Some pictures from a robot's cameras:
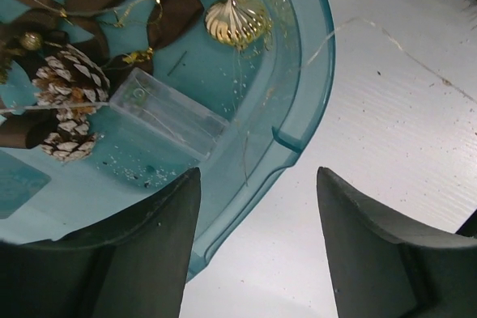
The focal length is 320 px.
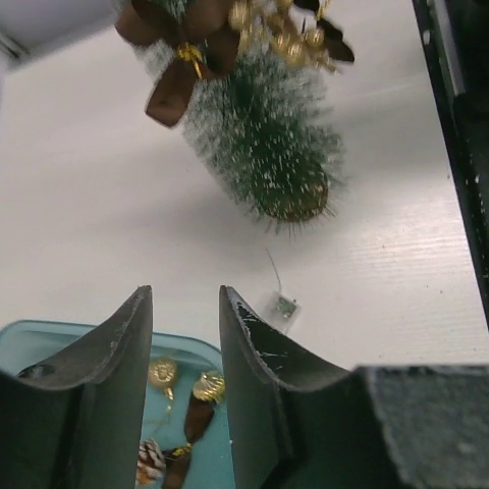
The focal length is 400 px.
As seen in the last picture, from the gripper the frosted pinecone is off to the left.
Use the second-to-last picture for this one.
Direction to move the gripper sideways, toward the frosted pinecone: left.
